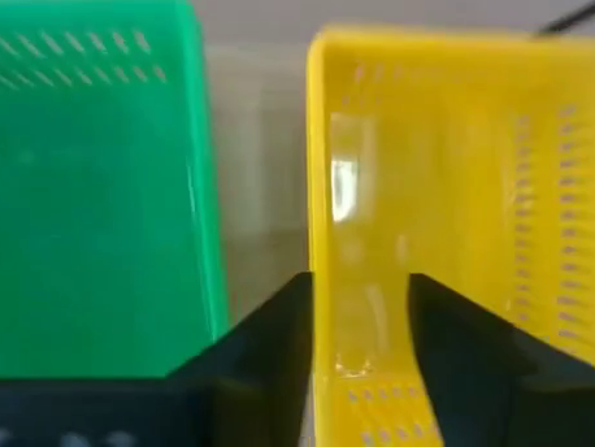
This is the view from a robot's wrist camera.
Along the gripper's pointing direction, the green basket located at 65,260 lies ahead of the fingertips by 68 millimeters.
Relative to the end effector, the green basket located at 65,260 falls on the left.
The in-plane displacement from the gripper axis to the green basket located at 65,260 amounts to 123 millimeters to the left and 24 millimeters down.
